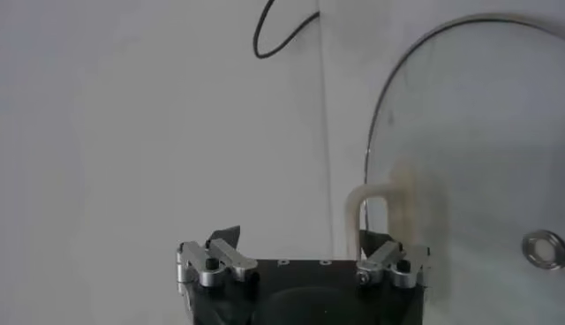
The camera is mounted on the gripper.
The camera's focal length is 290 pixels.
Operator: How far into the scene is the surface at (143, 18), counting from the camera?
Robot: 499 millimetres
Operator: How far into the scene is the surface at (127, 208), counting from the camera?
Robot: 520 millimetres
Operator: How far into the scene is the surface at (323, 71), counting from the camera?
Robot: 531 millimetres
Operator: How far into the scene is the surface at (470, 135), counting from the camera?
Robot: 171 millimetres
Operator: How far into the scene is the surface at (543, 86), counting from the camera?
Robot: 130 millimetres
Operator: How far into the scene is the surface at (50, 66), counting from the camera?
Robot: 487 millimetres
